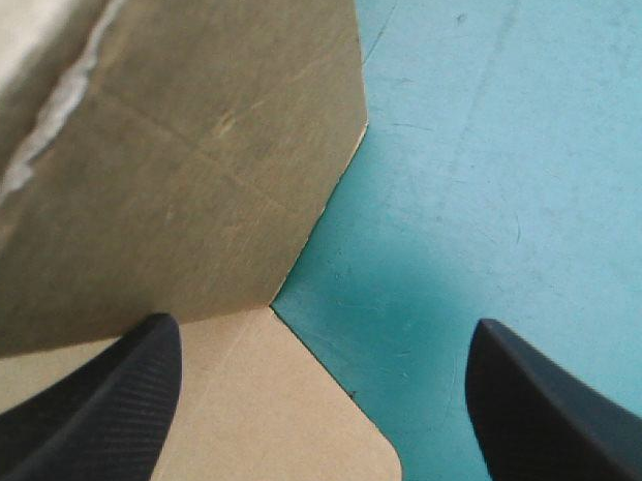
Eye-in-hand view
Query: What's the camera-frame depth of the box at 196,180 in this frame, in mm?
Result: 103
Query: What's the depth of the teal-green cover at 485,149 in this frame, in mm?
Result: 234
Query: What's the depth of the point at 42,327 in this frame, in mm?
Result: 86
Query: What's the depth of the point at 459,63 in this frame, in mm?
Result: 236
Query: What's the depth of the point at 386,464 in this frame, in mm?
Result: 237
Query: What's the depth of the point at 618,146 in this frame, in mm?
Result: 226
